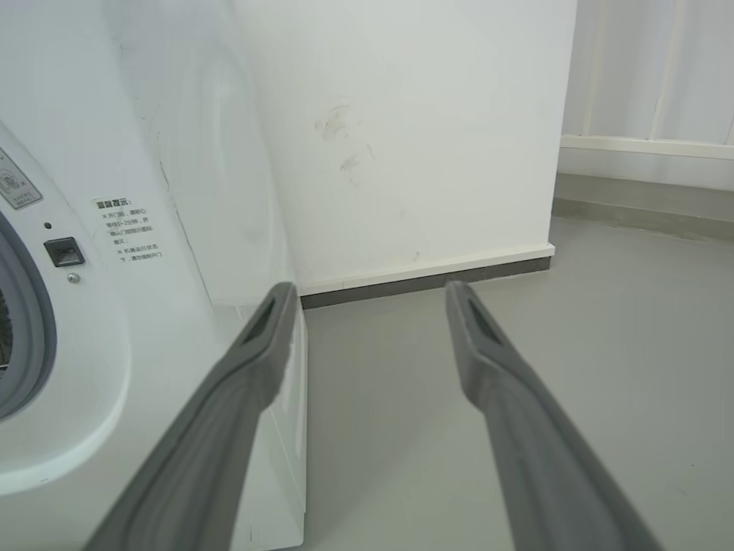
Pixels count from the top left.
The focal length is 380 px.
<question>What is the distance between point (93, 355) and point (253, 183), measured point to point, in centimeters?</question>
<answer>32.1</answer>
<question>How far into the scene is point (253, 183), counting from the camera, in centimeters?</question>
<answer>56.9</answer>
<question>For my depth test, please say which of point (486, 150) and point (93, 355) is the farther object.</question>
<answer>point (486, 150)</answer>
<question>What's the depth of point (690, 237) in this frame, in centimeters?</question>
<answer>113.8</answer>
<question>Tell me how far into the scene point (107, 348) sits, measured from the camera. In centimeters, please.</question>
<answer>33.9</answer>
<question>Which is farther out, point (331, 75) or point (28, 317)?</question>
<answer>point (331, 75)</answer>
